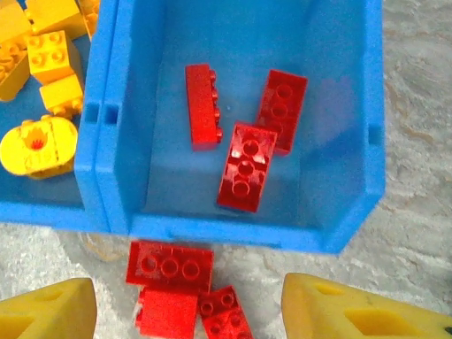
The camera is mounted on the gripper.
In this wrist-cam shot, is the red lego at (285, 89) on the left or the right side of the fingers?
right
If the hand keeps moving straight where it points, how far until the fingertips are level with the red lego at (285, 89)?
8.2 inches
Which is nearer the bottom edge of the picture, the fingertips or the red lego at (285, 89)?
the fingertips
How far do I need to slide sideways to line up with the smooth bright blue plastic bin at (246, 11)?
2.2 inches right
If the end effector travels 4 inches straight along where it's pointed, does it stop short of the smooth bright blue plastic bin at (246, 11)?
yes
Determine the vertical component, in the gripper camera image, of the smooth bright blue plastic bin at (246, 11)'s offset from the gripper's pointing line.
2.4 inches up
